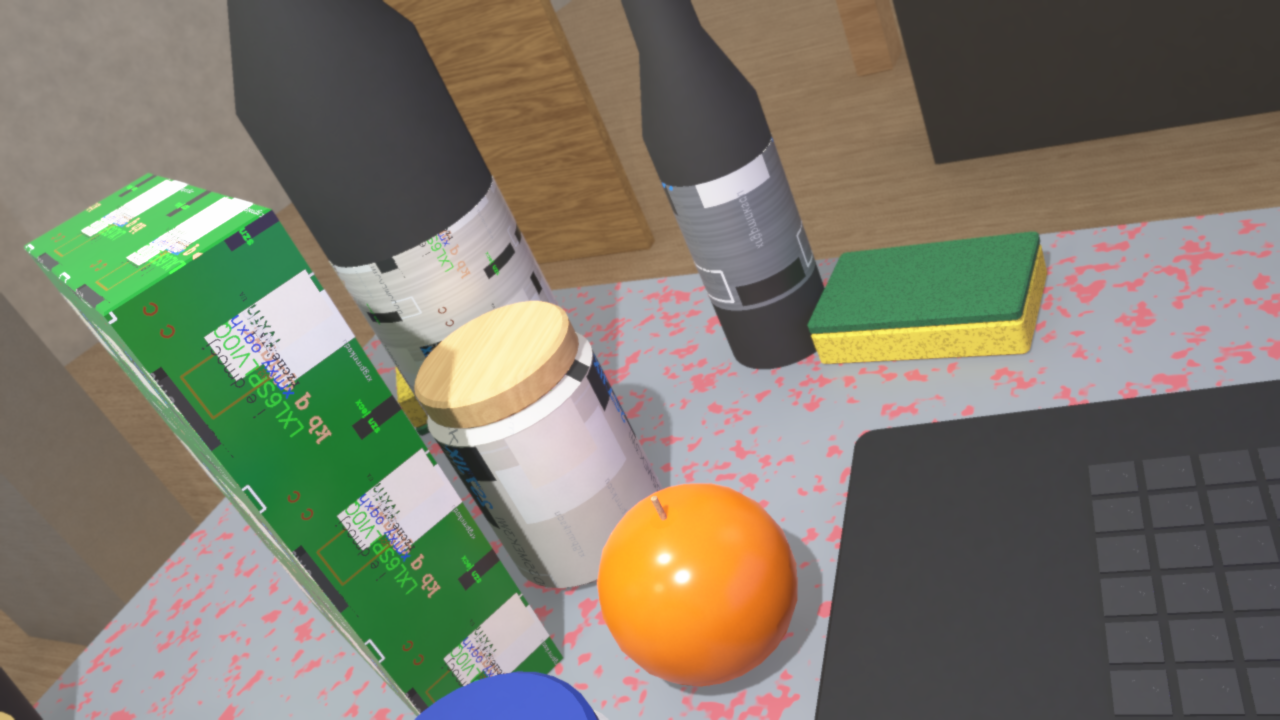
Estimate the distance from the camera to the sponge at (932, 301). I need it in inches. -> 19.8 in
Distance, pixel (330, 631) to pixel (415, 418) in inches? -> 6.0 in
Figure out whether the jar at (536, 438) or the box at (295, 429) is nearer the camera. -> the box
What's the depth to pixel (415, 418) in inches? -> 25.0 in
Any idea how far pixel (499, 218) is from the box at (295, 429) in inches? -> 6.8 in
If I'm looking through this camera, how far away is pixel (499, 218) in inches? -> 19.2 in
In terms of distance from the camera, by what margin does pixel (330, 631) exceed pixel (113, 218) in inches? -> 4.6 in
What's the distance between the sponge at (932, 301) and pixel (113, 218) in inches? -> 14.3 in
